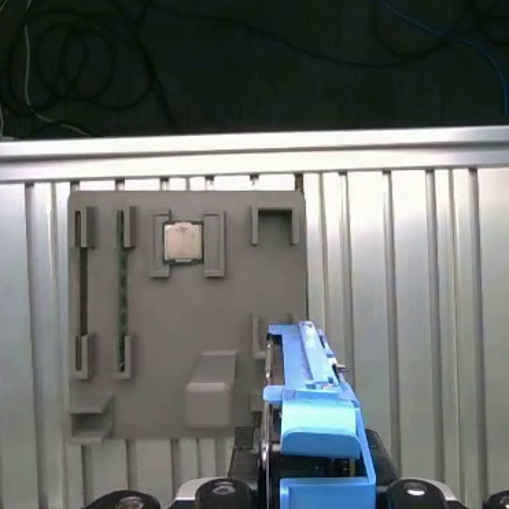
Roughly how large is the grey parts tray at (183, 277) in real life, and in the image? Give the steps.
Real span: about 21.4 cm
Opposite edges: (187, 192), (187, 435)
Span in pixels = 435 - 192 = 243 px
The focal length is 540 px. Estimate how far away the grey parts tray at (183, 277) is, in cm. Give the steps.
Depth = focal length * real span / span in pixels = 540 * 21.4 / 243 = 47.6 cm
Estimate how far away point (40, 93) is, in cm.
131.9
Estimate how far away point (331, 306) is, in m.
0.49
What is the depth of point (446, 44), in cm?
134.6
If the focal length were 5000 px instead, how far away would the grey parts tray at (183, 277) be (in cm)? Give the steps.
Depth = focal length * real span / span in pixels = 5000 * 21.4 / 243 = 440.3 cm
